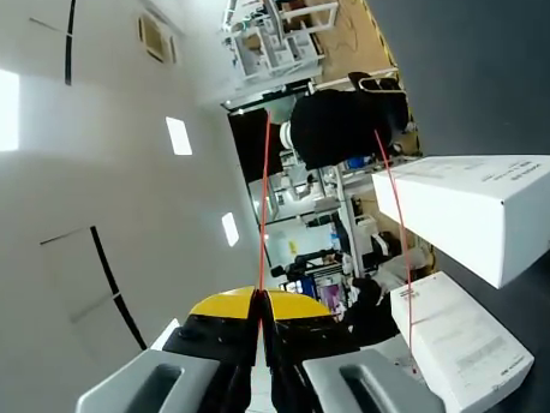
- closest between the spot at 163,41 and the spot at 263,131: The spot at 263,131
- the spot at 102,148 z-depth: 6.2 feet
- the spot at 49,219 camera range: 4.0 feet
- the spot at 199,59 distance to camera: 14.0 feet
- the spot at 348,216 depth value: 6.1 feet
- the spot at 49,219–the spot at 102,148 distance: 3.1 feet
